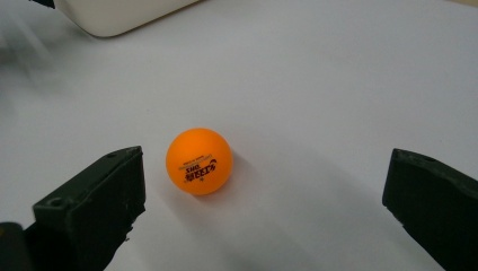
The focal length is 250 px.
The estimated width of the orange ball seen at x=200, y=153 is 37 mm.
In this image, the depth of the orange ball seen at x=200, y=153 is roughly 132 mm.
